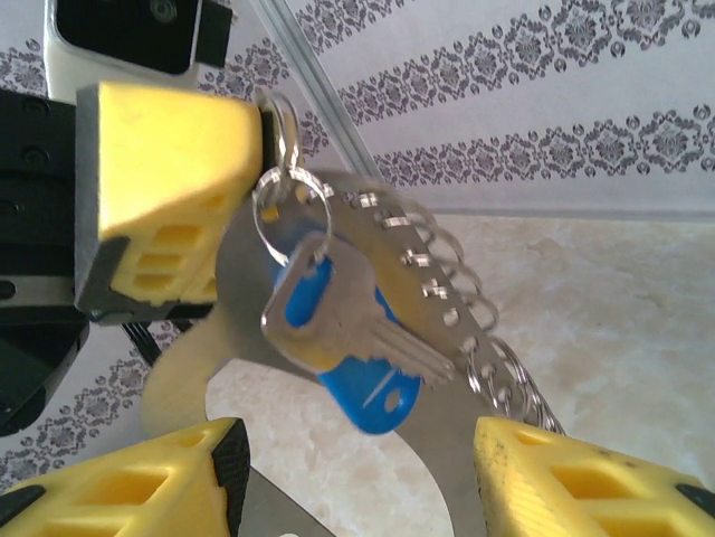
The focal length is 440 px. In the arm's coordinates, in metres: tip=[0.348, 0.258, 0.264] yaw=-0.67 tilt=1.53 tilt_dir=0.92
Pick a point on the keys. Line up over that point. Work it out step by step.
Keys: pixel (336, 326)
Going straight down, the gripper lands at: (360, 439)
Gap right in the image ≈ 0.007 m (as if seen from straight overhead; perspective puts the point's pixel left of the landing spot)
Gap up in the image ≈ 0.008 m
Image right, in the arm's axes = (cos(yaw), sin(yaw)) = (cos(-0.67), sin(-0.67)) = (0.784, -0.621)
Image up, in the arm's axes = (-sin(yaw), cos(yaw)) = (0.621, 0.784)
Move = gap right * image right + gap up * image up = 0.007 * (0.784, -0.621) + 0.008 * (0.621, 0.784) = (0.010, 0.002) m
New position = tip + move = (0.348, 0.258) + (0.010, 0.002) = (0.358, 0.260) m
Distance to move = sqrt(0.010^2 + 0.002^2) = 0.010 m
Lined up before moving (within 0.02 m)? 0.010 < 0.02, so yes
